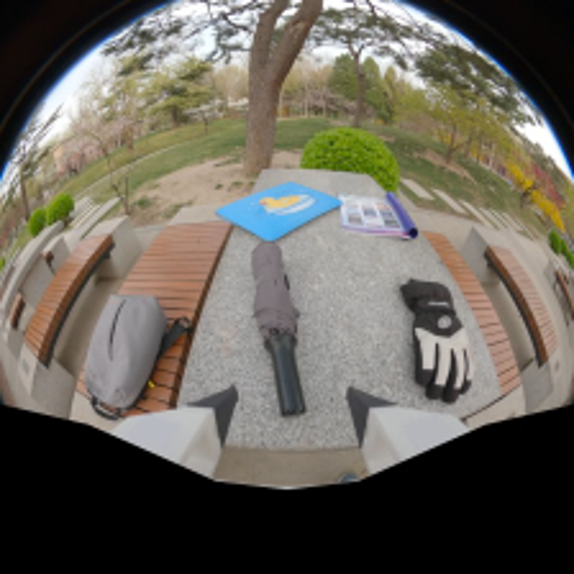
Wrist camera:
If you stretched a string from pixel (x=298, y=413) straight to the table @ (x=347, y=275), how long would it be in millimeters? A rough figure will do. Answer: 305
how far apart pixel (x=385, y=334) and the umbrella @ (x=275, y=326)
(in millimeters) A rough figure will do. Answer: 192
